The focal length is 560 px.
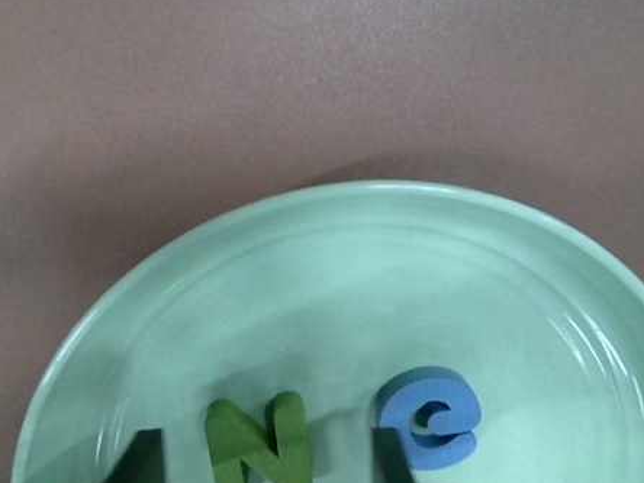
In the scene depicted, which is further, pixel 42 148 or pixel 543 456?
pixel 543 456

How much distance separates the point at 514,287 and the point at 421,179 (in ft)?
0.136

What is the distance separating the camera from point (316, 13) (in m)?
0.150

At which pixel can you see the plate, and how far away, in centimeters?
(417, 277), 16.4 centimeters

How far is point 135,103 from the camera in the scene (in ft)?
0.499

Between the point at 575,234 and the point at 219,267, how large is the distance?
0.092 meters

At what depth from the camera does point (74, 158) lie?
0.154 m

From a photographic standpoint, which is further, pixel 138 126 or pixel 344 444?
pixel 344 444

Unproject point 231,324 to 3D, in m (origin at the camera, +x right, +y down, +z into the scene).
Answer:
(-0.026, 0.024, 0.163)

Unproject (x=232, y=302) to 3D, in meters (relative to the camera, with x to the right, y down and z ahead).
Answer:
(-0.026, 0.018, 0.161)

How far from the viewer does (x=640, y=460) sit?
0.563 ft

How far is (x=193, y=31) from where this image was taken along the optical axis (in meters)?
0.149

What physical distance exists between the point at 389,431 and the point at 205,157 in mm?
91

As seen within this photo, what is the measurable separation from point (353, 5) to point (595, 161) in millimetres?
83

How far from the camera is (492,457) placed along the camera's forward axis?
179 millimetres

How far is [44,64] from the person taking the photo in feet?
0.486

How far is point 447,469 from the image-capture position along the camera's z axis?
0.589ft
